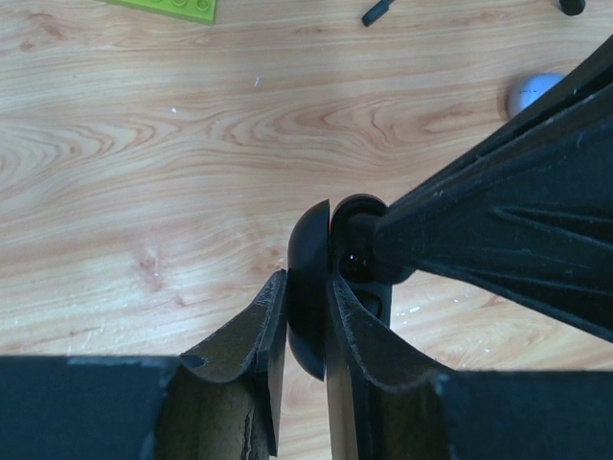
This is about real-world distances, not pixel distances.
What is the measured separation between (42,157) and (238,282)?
0.160m

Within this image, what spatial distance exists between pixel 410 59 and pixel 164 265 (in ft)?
0.824

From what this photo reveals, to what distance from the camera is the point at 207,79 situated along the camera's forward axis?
304 mm

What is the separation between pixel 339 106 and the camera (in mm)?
324

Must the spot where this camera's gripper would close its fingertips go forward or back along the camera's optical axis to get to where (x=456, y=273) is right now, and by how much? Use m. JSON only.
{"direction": "back", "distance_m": 0.032}

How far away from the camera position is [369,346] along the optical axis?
0.084m

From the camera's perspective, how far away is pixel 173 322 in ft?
0.999

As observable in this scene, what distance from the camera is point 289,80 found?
1.037ft

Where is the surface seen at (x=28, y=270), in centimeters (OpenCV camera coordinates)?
(-19.2, 2.8, 28.5)

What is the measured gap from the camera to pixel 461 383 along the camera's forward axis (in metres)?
0.033

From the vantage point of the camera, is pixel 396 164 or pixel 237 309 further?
pixel 396 164

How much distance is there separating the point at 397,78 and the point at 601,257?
0.267 m

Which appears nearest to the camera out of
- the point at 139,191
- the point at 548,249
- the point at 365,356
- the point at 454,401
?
the point at 454,401

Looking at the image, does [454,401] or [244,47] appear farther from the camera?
[244,47]

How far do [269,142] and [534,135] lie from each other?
0.239 metres

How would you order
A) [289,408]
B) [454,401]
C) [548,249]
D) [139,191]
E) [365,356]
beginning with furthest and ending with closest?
[289,408] → [139,191] → [548,249] → [365,356] → [454,401]

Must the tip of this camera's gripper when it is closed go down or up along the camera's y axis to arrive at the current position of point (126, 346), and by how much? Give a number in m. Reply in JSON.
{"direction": "down", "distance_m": 0.065}

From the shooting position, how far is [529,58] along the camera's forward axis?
0.355 meters

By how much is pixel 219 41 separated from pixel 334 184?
0.445 feet

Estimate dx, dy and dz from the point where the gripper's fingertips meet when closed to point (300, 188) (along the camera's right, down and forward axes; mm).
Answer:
(-5, -51, 171)

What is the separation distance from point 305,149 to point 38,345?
0.236 m

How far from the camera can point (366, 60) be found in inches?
12.88

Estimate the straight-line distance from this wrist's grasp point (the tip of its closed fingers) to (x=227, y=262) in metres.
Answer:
0.172

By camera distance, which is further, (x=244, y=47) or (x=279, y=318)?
(x=244, y=47)

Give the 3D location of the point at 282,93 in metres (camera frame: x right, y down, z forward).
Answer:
(-0.018, -0.104, 0.315)

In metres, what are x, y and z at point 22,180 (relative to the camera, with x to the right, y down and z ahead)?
(-0.194, -0.034, 0.283)

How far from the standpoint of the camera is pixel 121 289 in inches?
11.69
